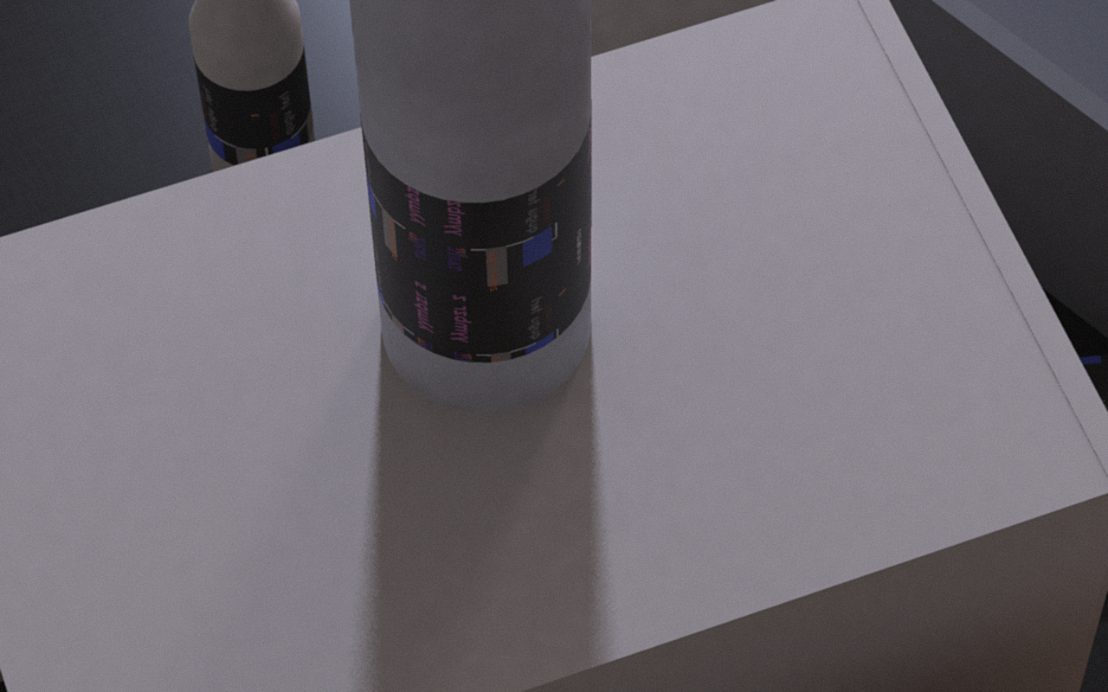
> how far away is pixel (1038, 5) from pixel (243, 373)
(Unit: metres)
They're about 0.75 m apart.
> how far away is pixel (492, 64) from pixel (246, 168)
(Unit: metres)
They're about 0.29 m apart.
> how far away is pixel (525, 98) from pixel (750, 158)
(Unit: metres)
They're about 0.26 m apart.
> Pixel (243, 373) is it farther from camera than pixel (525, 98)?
yes
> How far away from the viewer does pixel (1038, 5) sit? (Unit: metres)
Roughly 2.01 m from the viewpoint.
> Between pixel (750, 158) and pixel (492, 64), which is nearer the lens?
Looks like pixel (492, 64).
